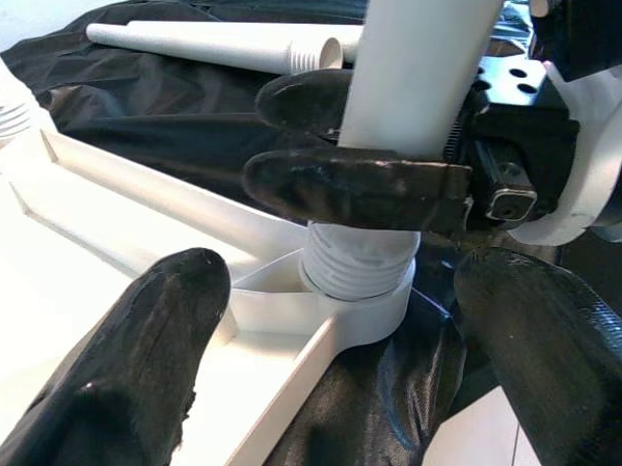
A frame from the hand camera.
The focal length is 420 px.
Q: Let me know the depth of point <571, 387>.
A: 2.6 in
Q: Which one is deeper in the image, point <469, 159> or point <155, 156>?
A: point <155, 156>
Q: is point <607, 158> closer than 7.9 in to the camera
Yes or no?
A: yes
